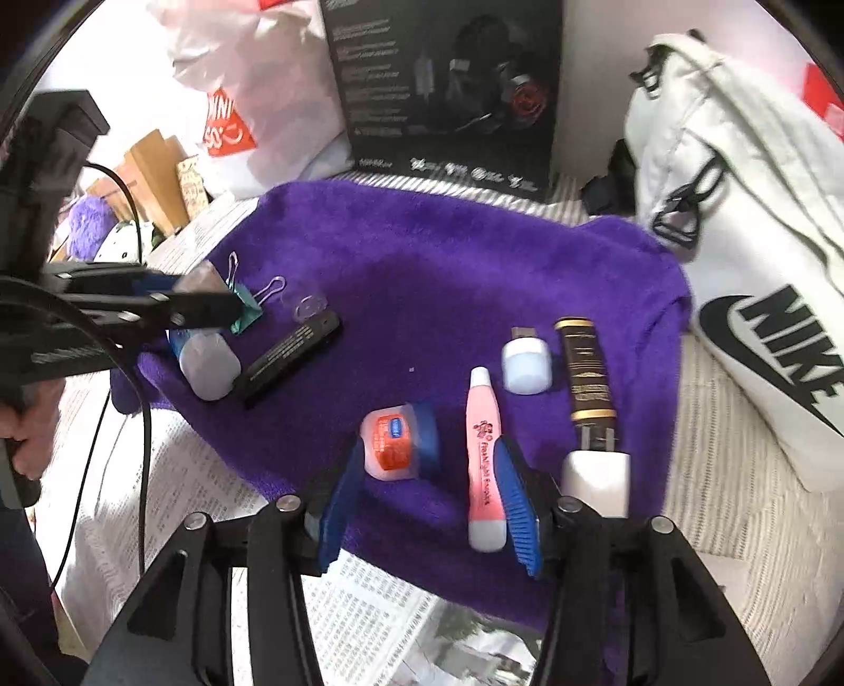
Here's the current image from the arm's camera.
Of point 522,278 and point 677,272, point 522,278 is lower.
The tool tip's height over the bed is 1.0 in.
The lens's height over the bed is 6.1 in.
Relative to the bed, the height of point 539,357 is 0.8 in.
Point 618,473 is 1.0 in above the bed.
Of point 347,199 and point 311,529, point 311,529 is higher.
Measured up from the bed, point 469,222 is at 0.8 in.
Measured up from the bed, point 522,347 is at 0.8 in.
